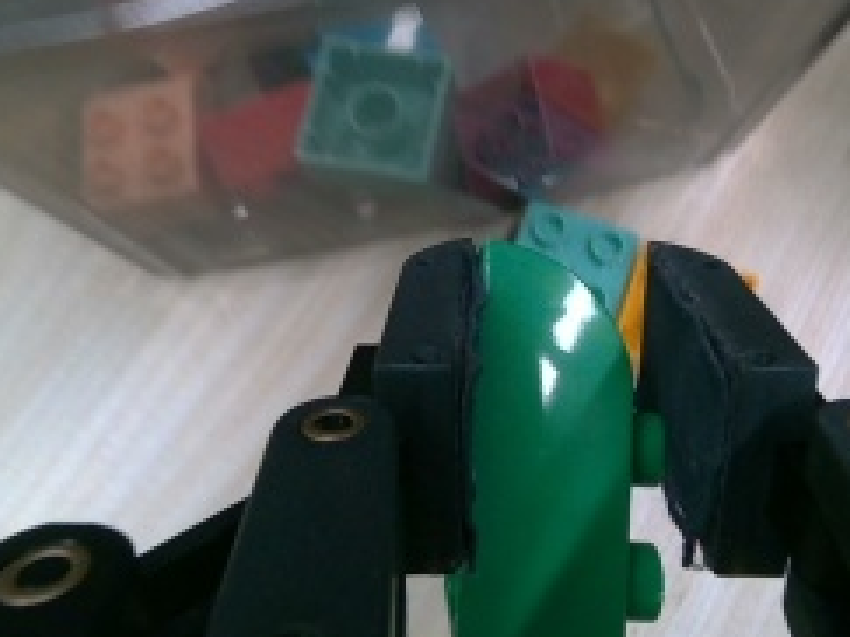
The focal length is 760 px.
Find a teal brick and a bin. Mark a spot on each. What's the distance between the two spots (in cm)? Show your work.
Teal brick: at (578, 246), depth ≈ 20.6 cm
Bin: at (334, 110), depth ≈ 14.7 cm
Offset across the image ≈ 5.9 cm
Depth offset = 20.6 − 14.7 = 5.9 cm
Distance = √(offset across the image² + depth offset²) = √(5.9² + 5.9²) = 8.3 cm
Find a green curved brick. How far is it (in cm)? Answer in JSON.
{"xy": [547, 446], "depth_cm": 9.0}
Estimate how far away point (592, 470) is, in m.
0.090
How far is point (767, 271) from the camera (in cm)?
22.6
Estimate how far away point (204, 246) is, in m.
0.202
